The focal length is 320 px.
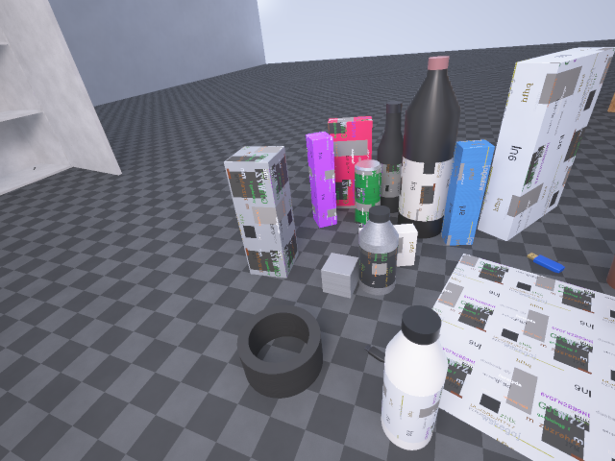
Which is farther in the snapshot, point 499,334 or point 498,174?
point 498,174

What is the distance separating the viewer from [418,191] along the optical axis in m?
0.572

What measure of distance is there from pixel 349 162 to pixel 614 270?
0.471 m

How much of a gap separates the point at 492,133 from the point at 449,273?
841mm

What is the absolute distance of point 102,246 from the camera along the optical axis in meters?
0.705

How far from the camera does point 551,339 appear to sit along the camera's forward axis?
407 mm

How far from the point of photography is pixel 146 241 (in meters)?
0.705

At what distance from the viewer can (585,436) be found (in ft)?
1.025

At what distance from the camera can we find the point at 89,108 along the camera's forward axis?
0.977 m

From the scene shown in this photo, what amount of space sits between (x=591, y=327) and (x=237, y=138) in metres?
1.278

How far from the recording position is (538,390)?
35.4cm

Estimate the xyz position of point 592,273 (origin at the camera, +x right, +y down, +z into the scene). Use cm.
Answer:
(45.1, 6.8, 50.0)

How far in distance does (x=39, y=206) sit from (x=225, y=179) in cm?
54.0

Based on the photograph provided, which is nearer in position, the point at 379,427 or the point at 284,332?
the point at 379,427

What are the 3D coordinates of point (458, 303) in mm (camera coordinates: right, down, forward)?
(226, 110, 471)

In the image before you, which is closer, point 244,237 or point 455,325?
point 455,325

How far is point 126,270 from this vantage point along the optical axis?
61.9 cm
